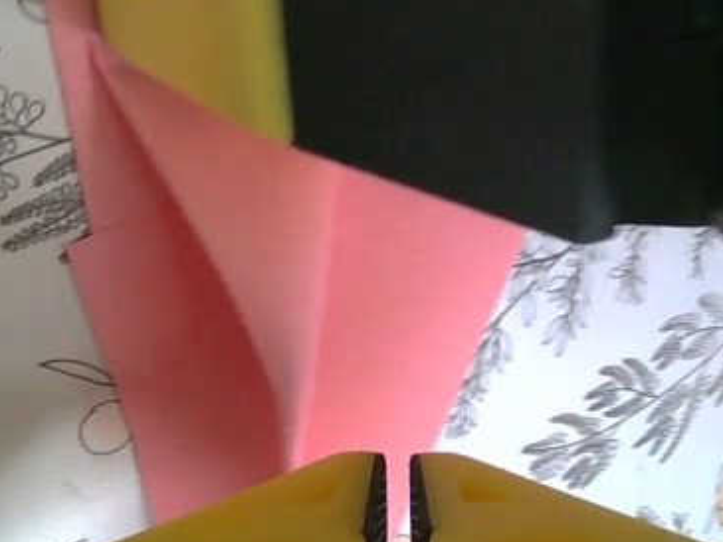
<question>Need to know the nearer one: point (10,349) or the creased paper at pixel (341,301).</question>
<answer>Point (10,349)</answer>
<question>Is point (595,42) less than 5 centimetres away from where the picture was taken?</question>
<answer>Nope</answer>
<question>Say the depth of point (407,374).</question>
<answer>14.6 centimetres</answer>
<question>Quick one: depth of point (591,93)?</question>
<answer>7.2 centimetres</answer>
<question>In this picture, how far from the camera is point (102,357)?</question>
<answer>11.1 centimetres</answer>
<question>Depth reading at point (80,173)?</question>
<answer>10.6 centimetres</answer>
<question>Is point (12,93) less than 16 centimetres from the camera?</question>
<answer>Yep</answer>
